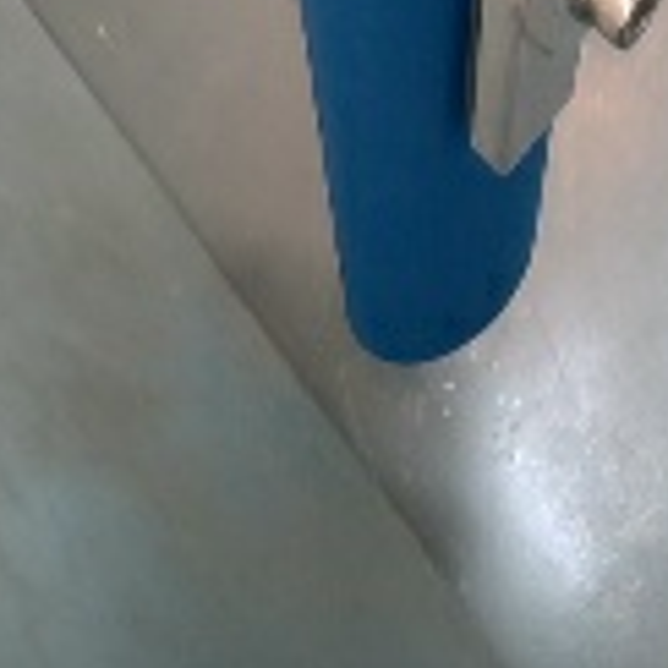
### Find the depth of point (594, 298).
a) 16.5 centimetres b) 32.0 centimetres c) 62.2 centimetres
b)

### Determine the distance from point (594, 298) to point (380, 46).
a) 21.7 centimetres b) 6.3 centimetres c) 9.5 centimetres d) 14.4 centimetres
a)

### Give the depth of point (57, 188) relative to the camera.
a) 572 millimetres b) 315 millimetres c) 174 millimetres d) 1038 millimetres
b)

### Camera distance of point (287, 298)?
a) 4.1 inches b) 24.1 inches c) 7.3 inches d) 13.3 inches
d)

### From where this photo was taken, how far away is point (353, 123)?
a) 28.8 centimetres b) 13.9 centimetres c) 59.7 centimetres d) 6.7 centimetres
b)

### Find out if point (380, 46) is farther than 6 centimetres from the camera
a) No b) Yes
b)

